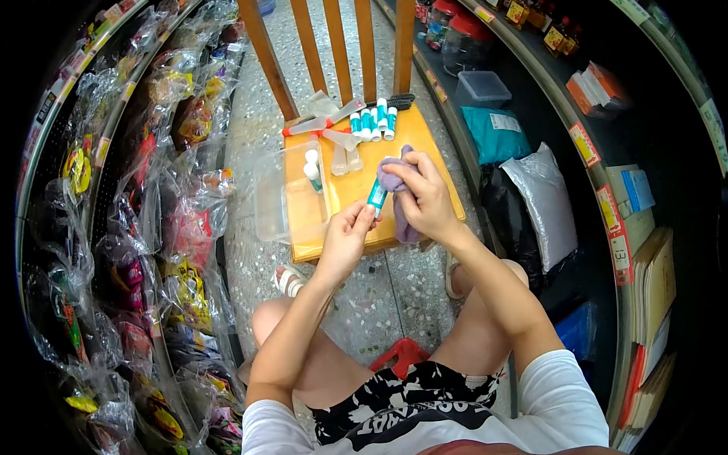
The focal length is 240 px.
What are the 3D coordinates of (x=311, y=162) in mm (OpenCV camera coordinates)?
(-99, -123, 425)

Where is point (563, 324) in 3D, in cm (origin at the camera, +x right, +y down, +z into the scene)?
(67.9, 33.1, 53.7)

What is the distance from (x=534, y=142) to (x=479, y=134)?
0.813 feet

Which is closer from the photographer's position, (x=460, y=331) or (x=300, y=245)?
(x=460, y=331)

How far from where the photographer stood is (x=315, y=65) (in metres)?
0.411

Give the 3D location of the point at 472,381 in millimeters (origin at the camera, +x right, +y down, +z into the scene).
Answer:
(217, 313, 366)

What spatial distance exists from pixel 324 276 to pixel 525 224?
0.577 meters

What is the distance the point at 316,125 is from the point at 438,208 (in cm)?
36.8

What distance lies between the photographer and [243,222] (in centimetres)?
91.5

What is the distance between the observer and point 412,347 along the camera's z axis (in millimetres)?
716

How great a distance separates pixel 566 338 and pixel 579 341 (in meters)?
0.128

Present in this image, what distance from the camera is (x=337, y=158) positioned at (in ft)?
1.656

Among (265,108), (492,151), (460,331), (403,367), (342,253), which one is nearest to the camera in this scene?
(342,253)

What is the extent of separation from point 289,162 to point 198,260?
53.0 centimetres

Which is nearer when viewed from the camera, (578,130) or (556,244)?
(578,130)

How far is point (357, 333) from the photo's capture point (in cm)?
80.1

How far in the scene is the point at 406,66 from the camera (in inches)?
18.58

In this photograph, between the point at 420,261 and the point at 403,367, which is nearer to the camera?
the point at 403,367

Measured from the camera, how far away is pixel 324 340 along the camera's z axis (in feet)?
1.325

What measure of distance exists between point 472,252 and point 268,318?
343mm

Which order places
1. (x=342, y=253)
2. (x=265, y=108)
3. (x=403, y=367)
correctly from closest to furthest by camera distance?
1. (x=342, y=253)
2. (x=403, y=367)
3. (x=265, y=108)

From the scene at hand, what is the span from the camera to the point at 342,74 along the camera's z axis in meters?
0.447

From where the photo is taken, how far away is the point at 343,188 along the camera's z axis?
48.8 centimetres
